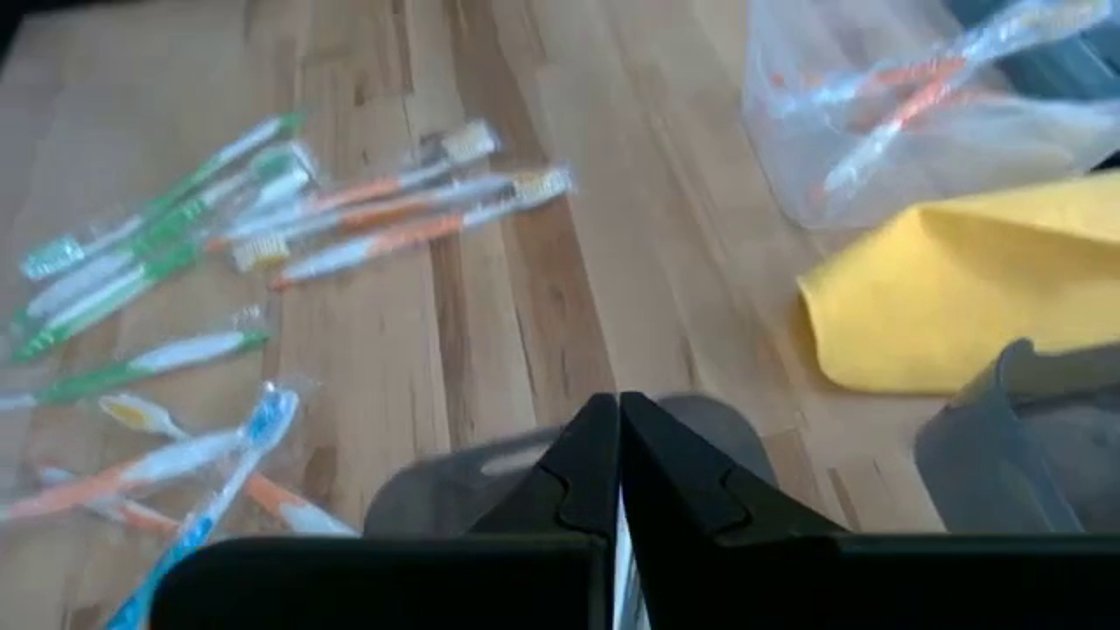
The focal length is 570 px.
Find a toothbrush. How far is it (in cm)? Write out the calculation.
Pixel: (546, 184)
Endpoints: (281, 272), (569, 178)
Apparent span = √((569 - 281)² + (272 - 178)²) = 303 px
Actual span ≈ 18.4 cm
Depth = focal length × actual span / apparent span = 570 × 18.4 / 303 = 34.6 cm
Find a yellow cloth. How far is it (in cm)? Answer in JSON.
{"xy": [986, 270], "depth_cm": 30.0}
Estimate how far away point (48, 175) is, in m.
0.382
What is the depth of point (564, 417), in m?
0.286
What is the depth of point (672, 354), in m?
0.301
